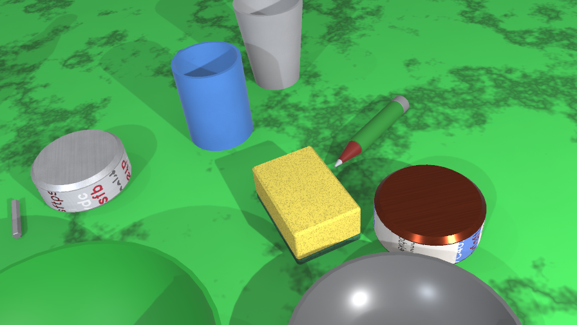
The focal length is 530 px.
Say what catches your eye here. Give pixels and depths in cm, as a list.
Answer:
- can [429, 213]: 39.6 cm
- cup [272, 39]: 54.5 cm
- mug [213, 95]: 48.2 cm

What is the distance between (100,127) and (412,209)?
0.355 meters

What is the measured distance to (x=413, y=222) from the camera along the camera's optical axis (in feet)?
1.282

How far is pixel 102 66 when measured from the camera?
26.43 inches

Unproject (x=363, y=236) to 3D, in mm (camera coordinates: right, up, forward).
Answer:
(61, -60, 430)

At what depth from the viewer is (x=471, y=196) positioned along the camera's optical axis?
404 millimetres

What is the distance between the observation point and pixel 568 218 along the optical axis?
0.425m

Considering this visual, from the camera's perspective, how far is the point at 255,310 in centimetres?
38.8

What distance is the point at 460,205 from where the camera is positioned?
0.399m

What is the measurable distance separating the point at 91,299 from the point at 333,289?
0.559 ft

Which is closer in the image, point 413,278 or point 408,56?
point 413,278

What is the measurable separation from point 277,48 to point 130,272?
0.291 m

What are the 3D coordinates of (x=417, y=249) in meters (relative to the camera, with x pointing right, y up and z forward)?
(0.095, -0.064, 0.387)

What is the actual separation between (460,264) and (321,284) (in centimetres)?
11.8

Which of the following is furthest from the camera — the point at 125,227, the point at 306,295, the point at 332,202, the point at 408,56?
the point at 408,56

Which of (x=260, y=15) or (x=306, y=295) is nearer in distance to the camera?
(x=306, y=295)

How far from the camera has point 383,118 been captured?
513 mm

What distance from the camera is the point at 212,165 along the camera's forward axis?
20.15 inches
